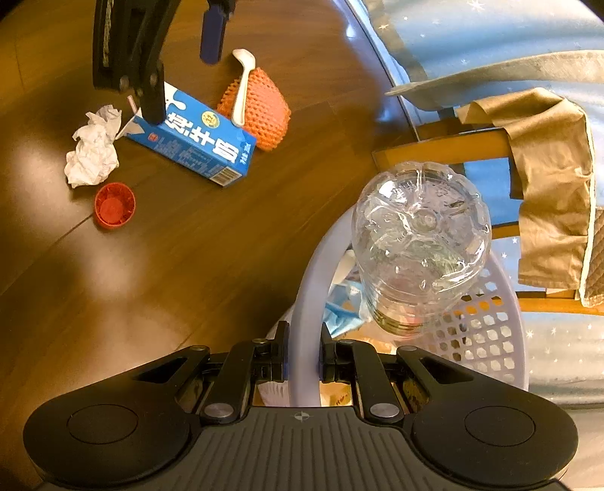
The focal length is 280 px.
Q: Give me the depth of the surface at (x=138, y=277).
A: The surface at (x=138, y=277) appears at a camera distance of 21.7cm.
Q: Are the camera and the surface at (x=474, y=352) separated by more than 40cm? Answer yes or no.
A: No.
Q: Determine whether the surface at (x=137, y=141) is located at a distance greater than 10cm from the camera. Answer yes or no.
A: Yes.
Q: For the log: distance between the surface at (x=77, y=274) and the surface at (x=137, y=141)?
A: Measured point to point, the surface at (x=77, y=274) and the surface at (x=137, y=141) are 12.4cm apart.
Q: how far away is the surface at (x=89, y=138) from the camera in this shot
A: The z-distance from the camera to the surface at (x=89, y=138) is 15.7cm.
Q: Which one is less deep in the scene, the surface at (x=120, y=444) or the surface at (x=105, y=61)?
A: Depth-wise, of the surface at (x=120, y=444) and the surface at (x=105, y=61), the nearer is the surface at (x=120, y=444).
